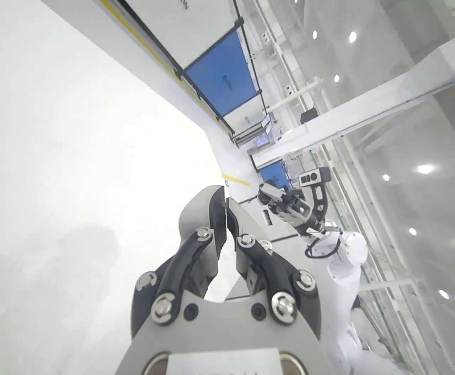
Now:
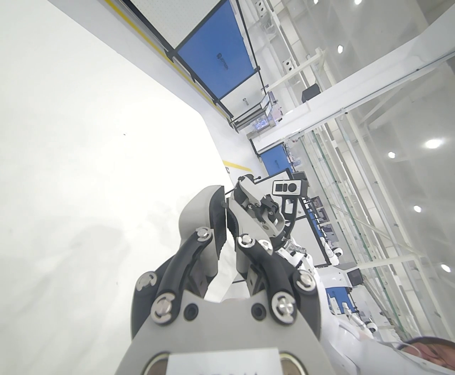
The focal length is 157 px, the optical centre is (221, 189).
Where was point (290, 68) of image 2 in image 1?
[290, 92]
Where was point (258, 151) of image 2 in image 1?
[257, 166]
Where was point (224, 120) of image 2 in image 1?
[226, 135]
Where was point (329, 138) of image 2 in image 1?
[326, 158]
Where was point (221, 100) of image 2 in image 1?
[224, 117]
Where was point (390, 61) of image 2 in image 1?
[382, 92]
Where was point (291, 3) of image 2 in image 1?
[293, 36]
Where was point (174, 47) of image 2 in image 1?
[183, 67]
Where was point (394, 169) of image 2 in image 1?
[389, 192]
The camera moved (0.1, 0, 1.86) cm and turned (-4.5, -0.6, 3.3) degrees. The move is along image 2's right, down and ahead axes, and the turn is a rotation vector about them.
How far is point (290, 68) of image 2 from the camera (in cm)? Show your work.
Same point in image 1: (290, 92)
Lens distortion: small
With the camera's turn undone = (290, 92) rotated by (4.5, 0.6, -3.3) degrees = (289, 69)
Parallax in x = 289 - 290 = -1 px, too small to triangulate
Depth ~ 330.6 cm
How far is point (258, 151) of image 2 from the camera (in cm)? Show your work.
Same point in image 1: (257, 166)
Lens distortion: small
With the camera's turn undone = (257, 166) rotated by (4.5, 0.6, -3.3) degrees = (258, 151)
Parallax in x = 258 - 258 = 0 px, too small to triangulate
Depth ~ 326.9 cm
